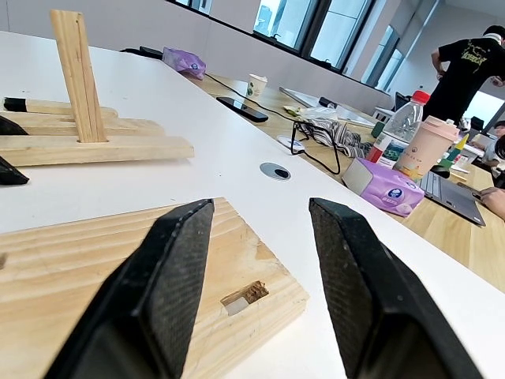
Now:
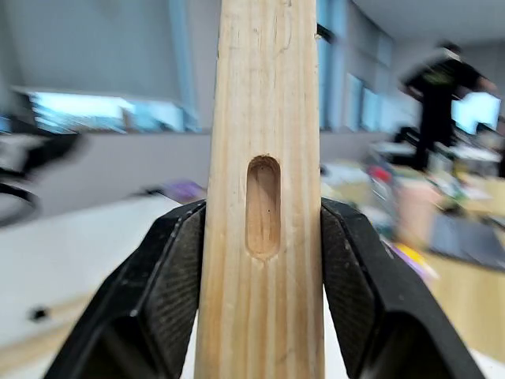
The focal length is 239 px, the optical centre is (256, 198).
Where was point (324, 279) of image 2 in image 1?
on the gripper
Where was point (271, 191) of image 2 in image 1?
moved
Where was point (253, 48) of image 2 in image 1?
out of view
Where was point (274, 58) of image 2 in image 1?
out of view
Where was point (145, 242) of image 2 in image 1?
on the gripper
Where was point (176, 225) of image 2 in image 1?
on the gripper
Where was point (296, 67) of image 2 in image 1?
out of view
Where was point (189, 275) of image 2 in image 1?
on the gripper
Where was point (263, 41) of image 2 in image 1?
out of view
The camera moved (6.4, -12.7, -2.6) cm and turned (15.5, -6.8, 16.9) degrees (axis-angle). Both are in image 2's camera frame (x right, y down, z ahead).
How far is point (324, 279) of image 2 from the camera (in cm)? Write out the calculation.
Match in image 1: it moves with the camera, so can't triangulate
Estimated depth ≈ 8.0 cm
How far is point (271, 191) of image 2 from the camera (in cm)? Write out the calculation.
Match in image 1: it moved, so can't triangulate
Estimated depth ≈ 8.7 cm
